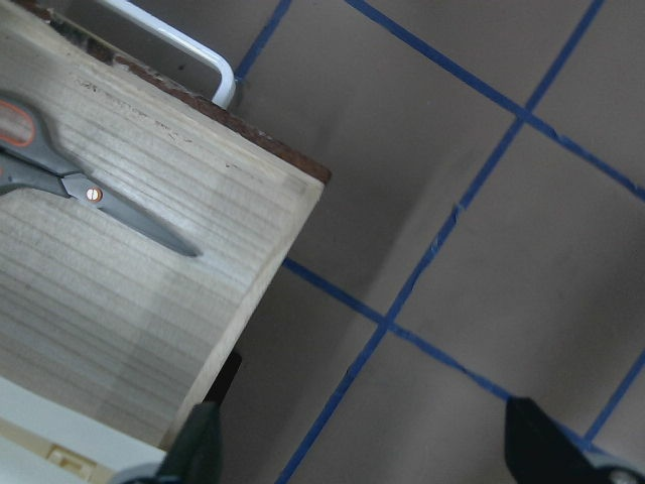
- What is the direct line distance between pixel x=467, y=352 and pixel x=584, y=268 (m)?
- ~0.140 m
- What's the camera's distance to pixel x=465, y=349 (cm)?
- ~45.7 cm
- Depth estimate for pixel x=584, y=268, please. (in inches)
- ~17.8 in
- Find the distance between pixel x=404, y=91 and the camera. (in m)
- ~0.437 m
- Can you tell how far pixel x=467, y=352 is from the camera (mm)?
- ~457 mm
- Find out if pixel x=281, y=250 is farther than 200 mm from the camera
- yes
